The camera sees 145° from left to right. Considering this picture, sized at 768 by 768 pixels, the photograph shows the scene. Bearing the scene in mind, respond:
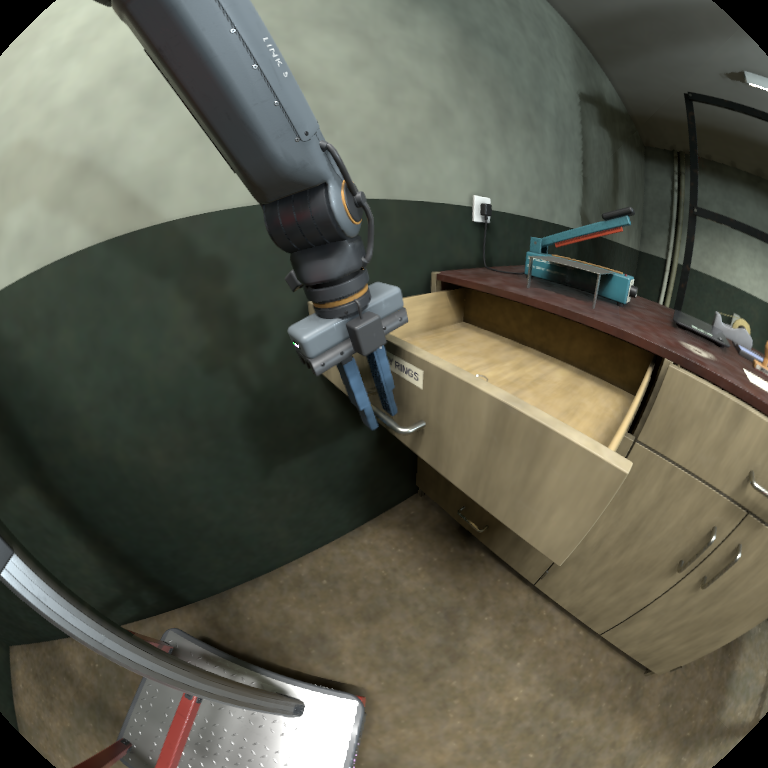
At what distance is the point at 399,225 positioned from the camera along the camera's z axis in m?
0.67

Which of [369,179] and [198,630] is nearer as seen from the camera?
[369,179]

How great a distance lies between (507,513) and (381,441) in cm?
66.4

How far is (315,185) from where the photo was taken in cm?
21.0

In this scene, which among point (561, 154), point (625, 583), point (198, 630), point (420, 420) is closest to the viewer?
point (420, 420)

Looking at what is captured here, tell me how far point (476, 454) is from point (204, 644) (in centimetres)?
87.7

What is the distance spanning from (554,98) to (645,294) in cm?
313.0

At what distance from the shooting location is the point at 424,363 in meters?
0.36

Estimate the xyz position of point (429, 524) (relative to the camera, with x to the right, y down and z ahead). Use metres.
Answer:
(0.180, 0.555, 1.107)

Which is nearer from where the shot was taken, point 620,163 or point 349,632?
point 349,632

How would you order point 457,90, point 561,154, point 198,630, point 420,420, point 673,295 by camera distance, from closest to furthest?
point 420,420 → point 457,90 → point 198,630 → point 561,154 → point 673,295

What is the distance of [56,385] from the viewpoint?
0.34m

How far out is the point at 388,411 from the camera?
42.9cm

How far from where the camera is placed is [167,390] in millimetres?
507

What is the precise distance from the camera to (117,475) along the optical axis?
47.9 centimetres

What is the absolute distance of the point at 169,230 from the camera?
0.39 metres

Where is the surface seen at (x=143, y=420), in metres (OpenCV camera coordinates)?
(-0.498, 0.076, 0.491)

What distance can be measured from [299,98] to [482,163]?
2.737ft

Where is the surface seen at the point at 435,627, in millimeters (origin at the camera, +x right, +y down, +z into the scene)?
(163, 772, 740)

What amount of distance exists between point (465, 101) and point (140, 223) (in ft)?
2.93

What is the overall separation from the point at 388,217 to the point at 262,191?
1.685 feet

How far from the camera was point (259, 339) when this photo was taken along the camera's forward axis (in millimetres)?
594
